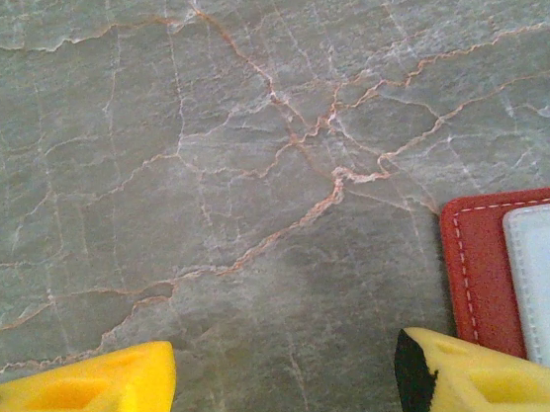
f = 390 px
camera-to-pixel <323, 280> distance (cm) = 10.0
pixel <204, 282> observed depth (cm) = 10.5
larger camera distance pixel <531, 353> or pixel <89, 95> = pixel <89, 95>
